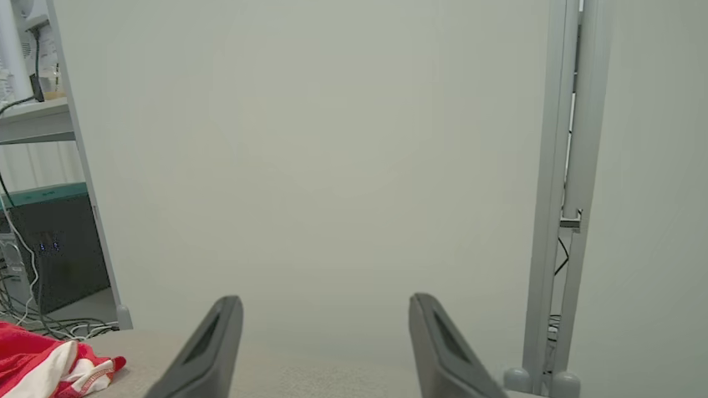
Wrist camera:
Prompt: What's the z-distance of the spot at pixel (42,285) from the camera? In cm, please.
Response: That's 139.0 centimeters.

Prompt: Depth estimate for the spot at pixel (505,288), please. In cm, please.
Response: Somewhere near 64.4 centimeters.

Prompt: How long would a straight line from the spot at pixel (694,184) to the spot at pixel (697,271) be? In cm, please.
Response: Somewhere around 11.3 centimeters.

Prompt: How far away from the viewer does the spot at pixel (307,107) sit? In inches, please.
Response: It's 28.3 inches away.

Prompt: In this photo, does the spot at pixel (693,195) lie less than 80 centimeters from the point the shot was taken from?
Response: Yes.

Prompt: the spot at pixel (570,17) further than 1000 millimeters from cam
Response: No.

